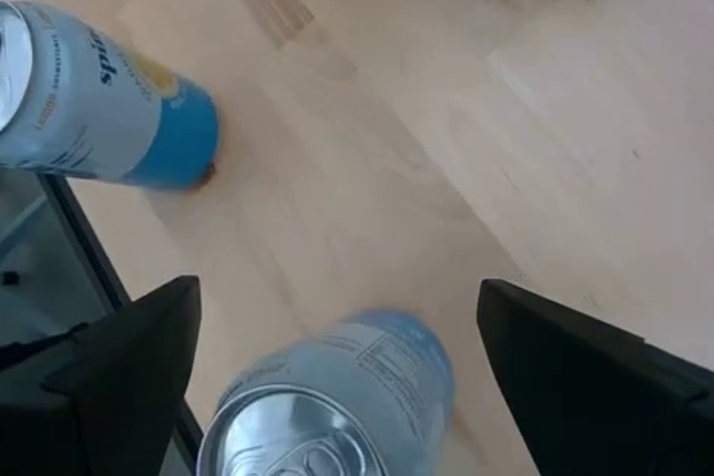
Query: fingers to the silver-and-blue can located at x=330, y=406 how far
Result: 1.4 inches.
